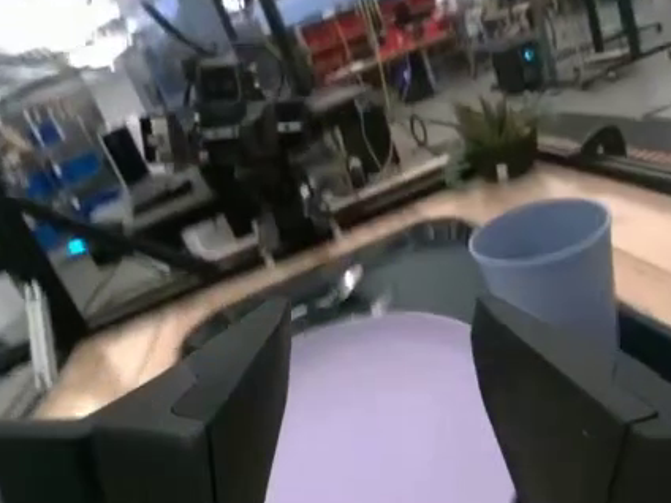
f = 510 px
How much should the claw move across and up or down to aim at the plate at (385,405)? I need it in meters. Roughly is fine. Leave out the unit. Count right and down as positive.
0.03, 0.21
how far do I still have to push forward to be even with the plate at (385,405)
I need it in meters. Roughly is fine. Leave out the unit.
0.23
